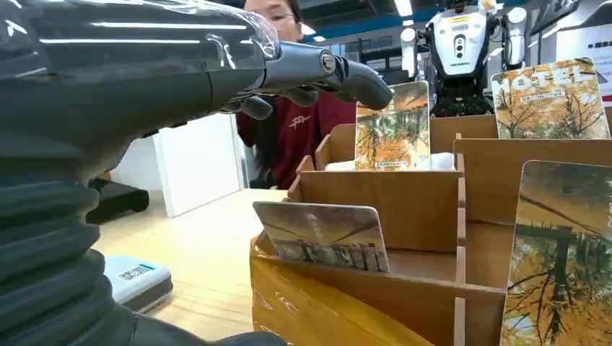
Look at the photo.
From where this photo was taken, how far away is the leaning card near x=321, y=234? About 12.0 centimeters
What's the distance to point x=470, y=86 from the camera position? About 177.5 centimeters
Depth-wise, point x=515, y=118 or point x=226, y=319: which comes first? Point x=515, y=118
Measure the straight-line distance from point x=353, y=138 to the leaning card near x=321, y=234. About 13.0 centimeters
Need depth of point x=543, y=275 from the camera. About 9.6 centimeters
Estimate how far from the lens point x=353, y=138 is. About 23.6 centimeters
How far is point x=566, y=246 from point x=515, y=118? About 11.0 centimeters
